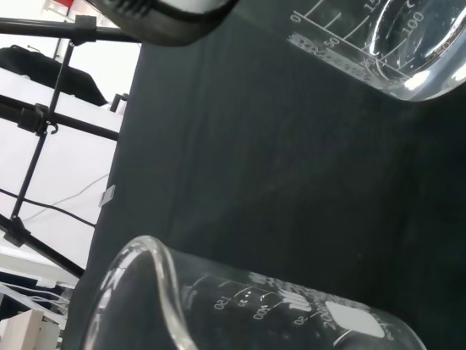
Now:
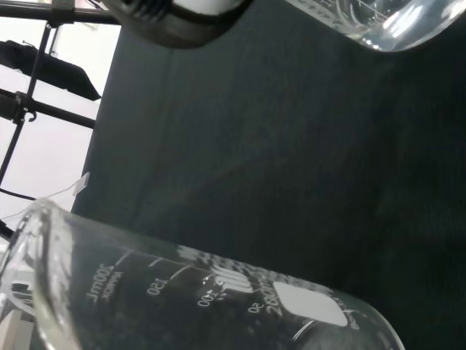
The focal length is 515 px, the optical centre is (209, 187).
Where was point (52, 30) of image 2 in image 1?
[75, 47]
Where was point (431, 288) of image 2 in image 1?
[450, 305]
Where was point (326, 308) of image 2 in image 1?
[368, 322]
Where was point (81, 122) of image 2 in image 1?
[97, 132]
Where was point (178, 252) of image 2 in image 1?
[250, 277]
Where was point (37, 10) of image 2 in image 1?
[61, 29]
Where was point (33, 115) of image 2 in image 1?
[55, 128]
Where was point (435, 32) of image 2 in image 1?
[450, 89]
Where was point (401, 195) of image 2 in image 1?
[423, 226]
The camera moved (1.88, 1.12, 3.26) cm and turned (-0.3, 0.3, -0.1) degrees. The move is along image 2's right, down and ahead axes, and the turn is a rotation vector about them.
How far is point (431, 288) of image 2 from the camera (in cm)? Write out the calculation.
Same point in image 1: (450, 305)
Lens distortion: small
Corrected for the turn = (450, 305) rotated by (0.3, -0.3, 0.1) degrees = (446, 302)
Shift in x = 446 − 431 = 15 px
Pixels from centre = 446 − 209 = 237 px
Depth = (focal length × move right − pixels from centre × move ahead) ÷ shift = (515 × 1.88 − 237 × 3.26) ÷ 15 = (968.2 − 772.62) ÷ 15 = 195.58 ÷ 15 = 13.0 cm
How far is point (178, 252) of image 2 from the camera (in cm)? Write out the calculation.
Same point in image 1: (250, 277)
Lens distortion: small
Corrected for the turn = (250, 277) rotated by (0.3, -0.3, 0.1) degrees = (247, 274)
Shift in x = 247 − 178 = 69 px
Pixels from centre = 247 − 209 = 38 px
Depth = (focal length × move right − pixels from centre × move ahead) ÷ shift = (515 × 1.88 − 38 × 3.26) ÷ 69 = (968.2 − 123.88) ÷ 69 = 844.32 ÷ 69 = 12.2 cm
